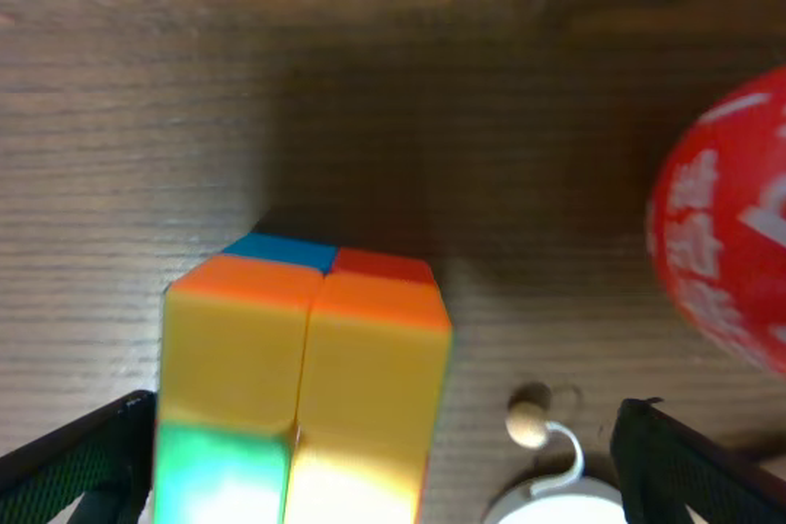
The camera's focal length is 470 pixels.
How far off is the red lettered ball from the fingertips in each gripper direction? Right 61 mm, up 47 mm, forward 2 mm.
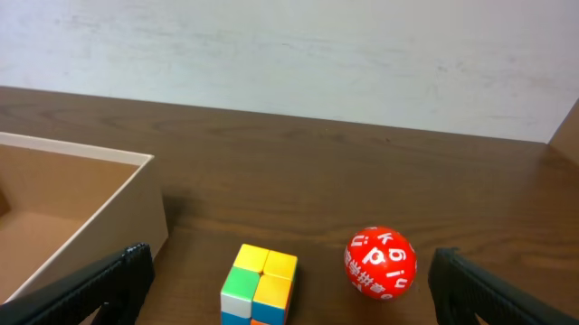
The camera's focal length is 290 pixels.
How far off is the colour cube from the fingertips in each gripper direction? Left 21 mm, down 104 mm, forward 86 mm.
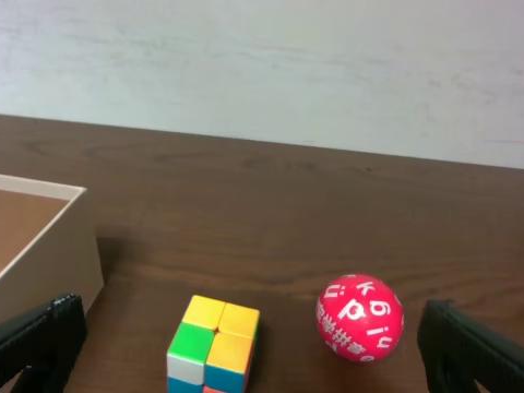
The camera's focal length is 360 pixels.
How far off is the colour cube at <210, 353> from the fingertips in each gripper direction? Left 22 mm, down 104 mm, forward 82 mm.
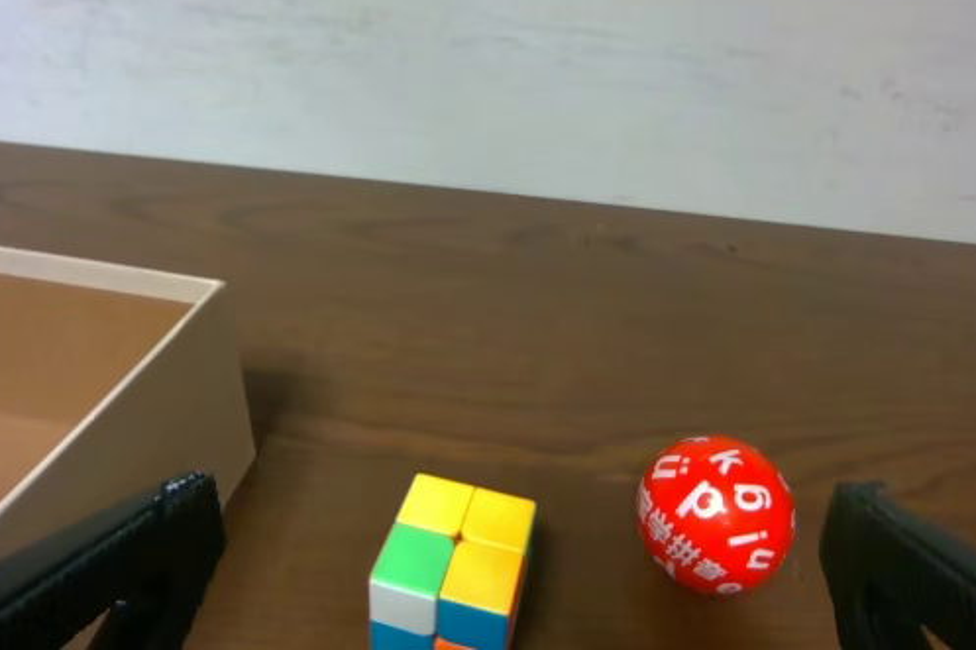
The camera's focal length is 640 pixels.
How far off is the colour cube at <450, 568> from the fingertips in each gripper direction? Left 21 mm, down 104 mm, forward 86 mm.
